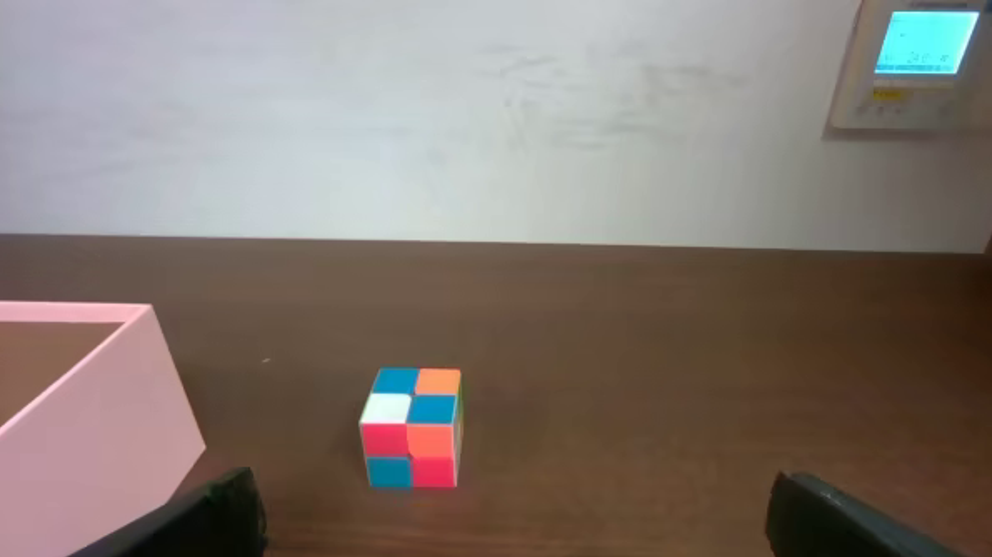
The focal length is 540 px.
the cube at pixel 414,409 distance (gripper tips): 211 millimetres.
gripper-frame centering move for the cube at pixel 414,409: 60 millimetres left, then 107 millimetres down.
